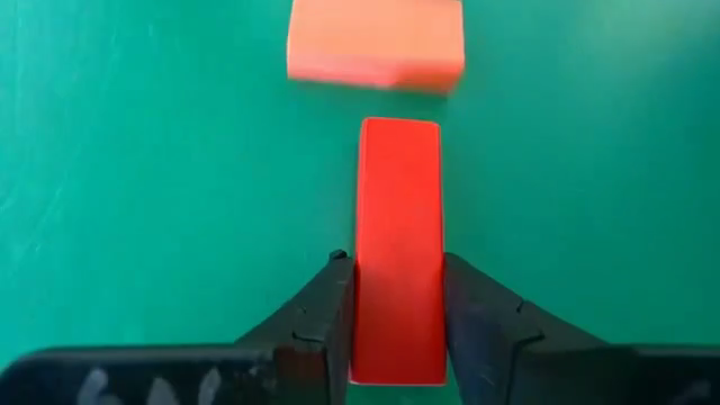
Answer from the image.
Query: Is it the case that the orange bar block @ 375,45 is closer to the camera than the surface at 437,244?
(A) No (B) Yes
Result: A
